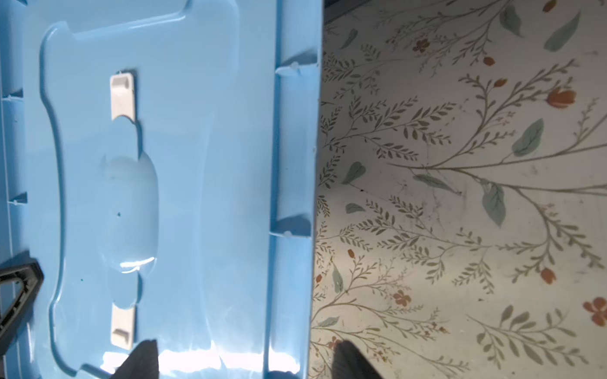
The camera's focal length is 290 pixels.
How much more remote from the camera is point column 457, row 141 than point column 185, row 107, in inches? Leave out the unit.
7
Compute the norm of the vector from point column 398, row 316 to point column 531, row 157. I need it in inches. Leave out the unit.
7
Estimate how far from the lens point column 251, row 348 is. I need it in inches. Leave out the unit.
5
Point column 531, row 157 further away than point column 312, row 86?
yes
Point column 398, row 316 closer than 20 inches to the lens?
yes
